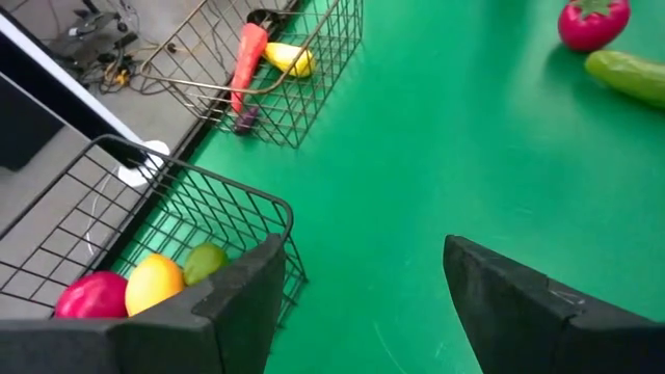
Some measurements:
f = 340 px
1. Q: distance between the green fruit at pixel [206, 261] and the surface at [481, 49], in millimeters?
446 mm
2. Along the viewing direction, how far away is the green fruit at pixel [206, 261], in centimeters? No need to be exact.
35 cm
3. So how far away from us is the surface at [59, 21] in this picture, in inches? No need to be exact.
111 in
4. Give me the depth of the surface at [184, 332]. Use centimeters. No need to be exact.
5 cm
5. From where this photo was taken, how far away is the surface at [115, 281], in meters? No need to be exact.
0.36 m
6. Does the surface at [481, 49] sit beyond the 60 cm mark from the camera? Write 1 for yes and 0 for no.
0
